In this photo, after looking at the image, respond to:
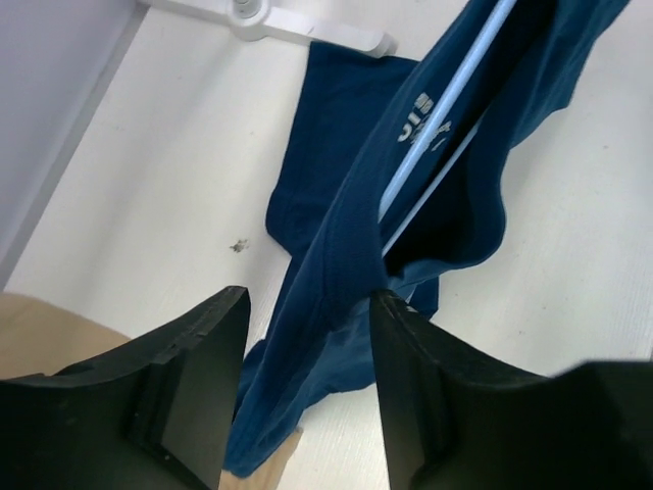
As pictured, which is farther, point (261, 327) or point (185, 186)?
point (185, 186)

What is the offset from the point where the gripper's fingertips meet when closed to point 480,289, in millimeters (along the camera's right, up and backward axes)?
(173, -24, -273)

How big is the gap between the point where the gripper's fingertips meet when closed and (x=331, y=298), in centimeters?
1.1

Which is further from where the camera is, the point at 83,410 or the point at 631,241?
the point at 631,241

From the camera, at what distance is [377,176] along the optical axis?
0.460 ft

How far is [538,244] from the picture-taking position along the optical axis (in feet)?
1.390

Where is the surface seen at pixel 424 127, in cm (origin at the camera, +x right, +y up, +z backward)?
(4.1, 5.0, -16.0)

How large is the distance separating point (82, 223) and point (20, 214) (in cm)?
9.0

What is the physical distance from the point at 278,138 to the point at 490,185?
327 millimetres

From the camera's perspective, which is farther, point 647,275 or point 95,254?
point 95,254

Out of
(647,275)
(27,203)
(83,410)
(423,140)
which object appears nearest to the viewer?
(83,410)

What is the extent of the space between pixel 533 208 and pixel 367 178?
0.361 m

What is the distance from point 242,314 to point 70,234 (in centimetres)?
46.3

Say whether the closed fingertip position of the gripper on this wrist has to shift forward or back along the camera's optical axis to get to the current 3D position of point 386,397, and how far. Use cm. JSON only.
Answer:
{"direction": "back", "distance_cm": 3.6}

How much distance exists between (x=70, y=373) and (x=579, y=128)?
20.68 inches

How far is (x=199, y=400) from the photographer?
0.086 meters

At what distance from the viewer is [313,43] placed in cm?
49.0

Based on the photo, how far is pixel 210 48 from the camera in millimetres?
522

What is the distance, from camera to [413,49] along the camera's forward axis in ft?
1.595

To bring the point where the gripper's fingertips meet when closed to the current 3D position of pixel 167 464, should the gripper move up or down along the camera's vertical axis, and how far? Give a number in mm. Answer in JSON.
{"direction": "down", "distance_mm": 22}

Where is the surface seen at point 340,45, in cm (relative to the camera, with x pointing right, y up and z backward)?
(2.2, 24.9, -47.9)

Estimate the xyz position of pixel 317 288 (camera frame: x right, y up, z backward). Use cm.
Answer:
(-0.2, -1.3, -14.4)

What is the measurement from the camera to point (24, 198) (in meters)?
0.508

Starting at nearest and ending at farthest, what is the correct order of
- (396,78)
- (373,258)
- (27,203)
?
(373,258) < (396,78) < (27,203)

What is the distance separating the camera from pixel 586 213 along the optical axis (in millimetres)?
424

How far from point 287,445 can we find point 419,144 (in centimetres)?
35.7

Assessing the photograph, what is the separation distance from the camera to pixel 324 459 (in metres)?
0.408
